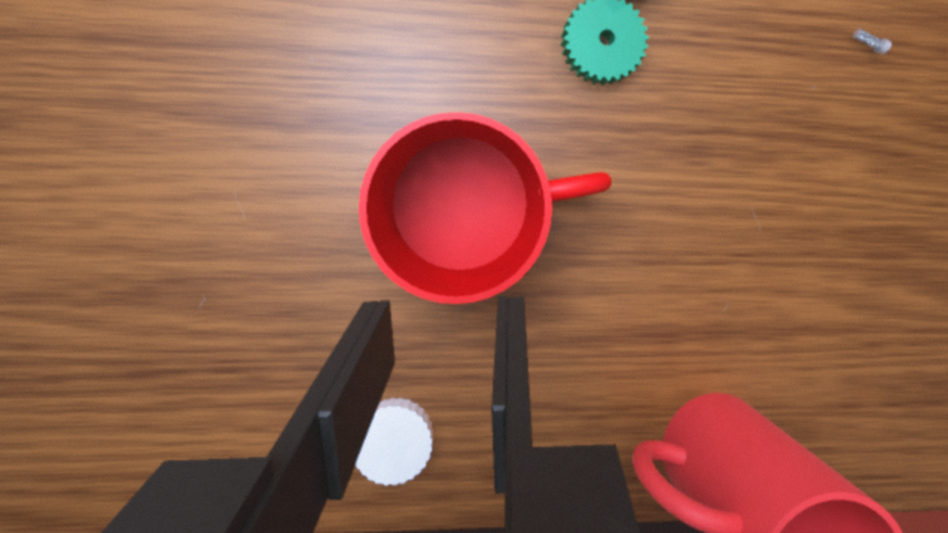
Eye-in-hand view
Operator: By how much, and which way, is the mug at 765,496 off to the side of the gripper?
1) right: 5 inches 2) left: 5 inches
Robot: 1) right: 5 inches
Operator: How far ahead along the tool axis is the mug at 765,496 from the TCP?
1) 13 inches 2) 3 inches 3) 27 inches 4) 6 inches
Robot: 2) 3 inches
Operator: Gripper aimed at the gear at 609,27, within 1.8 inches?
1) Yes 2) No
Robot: 2) No
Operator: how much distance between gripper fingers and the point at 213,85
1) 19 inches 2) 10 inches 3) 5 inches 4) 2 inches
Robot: 2) 10 inches
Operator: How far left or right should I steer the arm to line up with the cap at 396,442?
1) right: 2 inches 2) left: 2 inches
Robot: 2) left: 2 inches
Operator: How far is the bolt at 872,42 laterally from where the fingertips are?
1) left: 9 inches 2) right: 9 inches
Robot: 2) right: 9 inches
